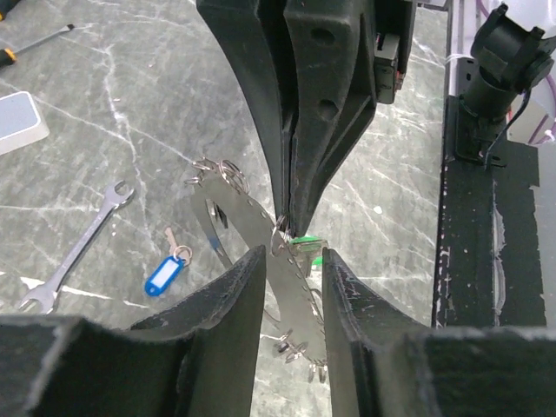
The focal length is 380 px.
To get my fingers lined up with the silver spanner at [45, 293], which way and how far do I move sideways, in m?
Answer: 0.264 m left
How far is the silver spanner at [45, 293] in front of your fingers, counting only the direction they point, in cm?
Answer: 9.1 cm
